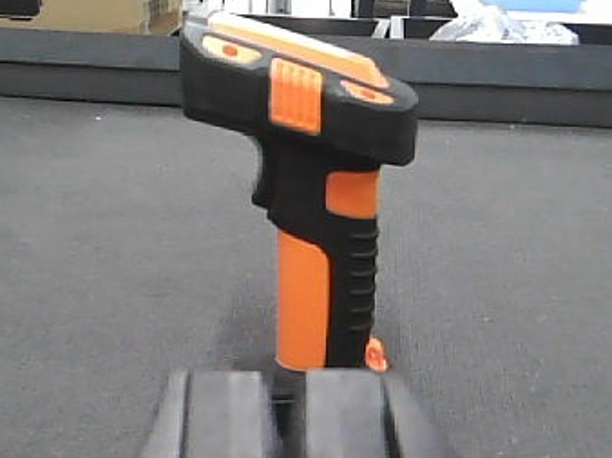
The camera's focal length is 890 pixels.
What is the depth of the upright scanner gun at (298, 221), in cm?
39.6
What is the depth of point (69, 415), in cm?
42.5
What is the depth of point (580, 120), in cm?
94.8
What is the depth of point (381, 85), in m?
0.363
